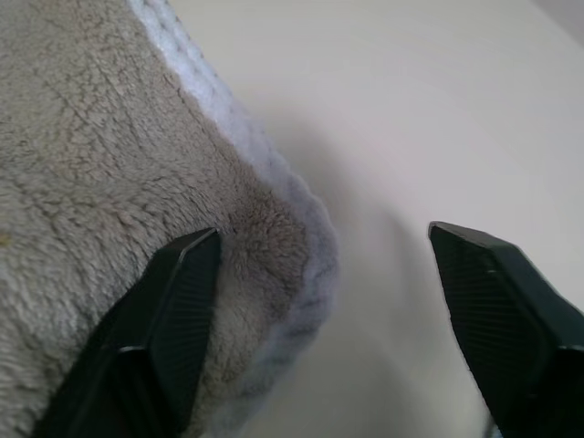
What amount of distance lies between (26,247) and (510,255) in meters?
0.094

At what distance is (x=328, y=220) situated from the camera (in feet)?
0.353

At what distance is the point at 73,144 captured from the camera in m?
0.084

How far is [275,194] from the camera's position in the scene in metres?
0.104

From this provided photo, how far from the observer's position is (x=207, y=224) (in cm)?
9.4

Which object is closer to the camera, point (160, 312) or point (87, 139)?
point (160, 312)

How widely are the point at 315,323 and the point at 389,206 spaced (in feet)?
0.209

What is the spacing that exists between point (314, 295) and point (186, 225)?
0.123 feet

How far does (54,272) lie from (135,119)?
44 millimetres

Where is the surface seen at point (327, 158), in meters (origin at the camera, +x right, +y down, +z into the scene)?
(0.015, -0.023, 0.135)

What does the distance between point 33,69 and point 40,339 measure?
0.215 feet

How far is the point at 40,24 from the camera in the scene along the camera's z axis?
0.092 metres

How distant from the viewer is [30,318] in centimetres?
6.5

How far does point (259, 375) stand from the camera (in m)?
0.084

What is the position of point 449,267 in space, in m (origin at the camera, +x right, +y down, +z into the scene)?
(0.039, 0.012, 0.087)

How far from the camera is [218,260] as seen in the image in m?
0.091

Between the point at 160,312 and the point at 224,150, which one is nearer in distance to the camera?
the point at 160,312

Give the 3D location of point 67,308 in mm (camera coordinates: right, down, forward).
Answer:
(-42, 17, 69)

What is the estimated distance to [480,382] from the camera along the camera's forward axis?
0.238ft

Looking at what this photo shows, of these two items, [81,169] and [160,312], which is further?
[81,169]

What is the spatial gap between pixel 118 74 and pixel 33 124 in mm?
24
